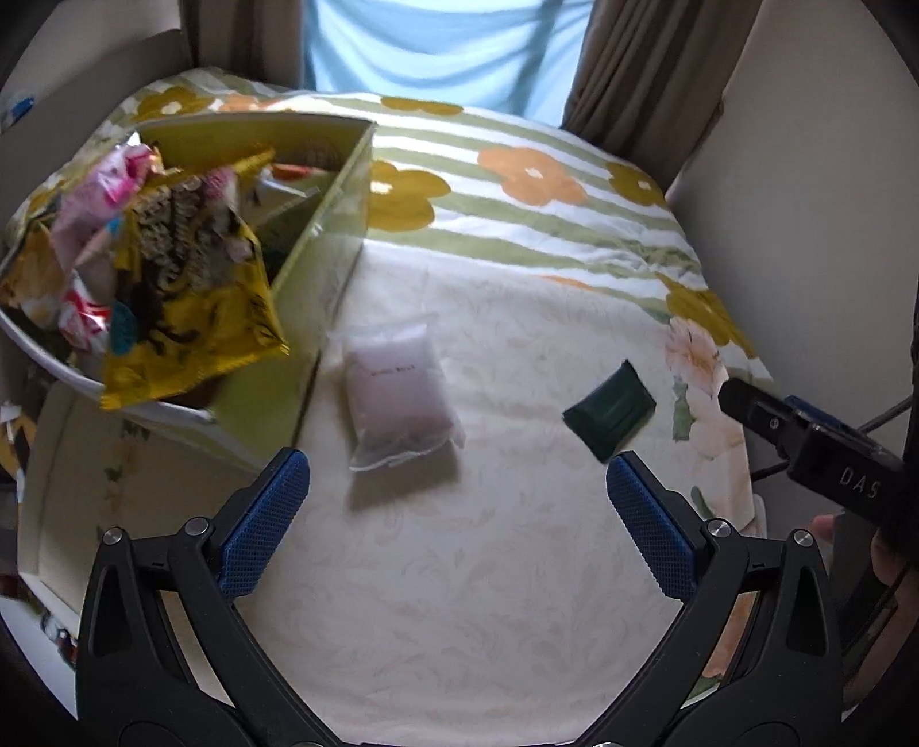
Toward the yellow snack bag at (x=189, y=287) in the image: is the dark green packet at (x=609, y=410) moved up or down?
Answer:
Up.
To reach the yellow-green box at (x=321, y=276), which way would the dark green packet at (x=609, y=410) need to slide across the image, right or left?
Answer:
Left.
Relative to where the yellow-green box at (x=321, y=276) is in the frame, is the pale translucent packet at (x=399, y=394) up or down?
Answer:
Down.
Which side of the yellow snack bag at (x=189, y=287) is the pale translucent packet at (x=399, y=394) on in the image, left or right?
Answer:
Right.
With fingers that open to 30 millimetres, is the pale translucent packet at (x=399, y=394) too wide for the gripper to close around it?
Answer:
Yes.
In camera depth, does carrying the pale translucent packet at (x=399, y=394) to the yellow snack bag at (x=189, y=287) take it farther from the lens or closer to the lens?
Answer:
Closer.
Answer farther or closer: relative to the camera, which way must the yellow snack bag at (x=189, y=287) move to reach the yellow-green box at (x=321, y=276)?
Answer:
Farther.
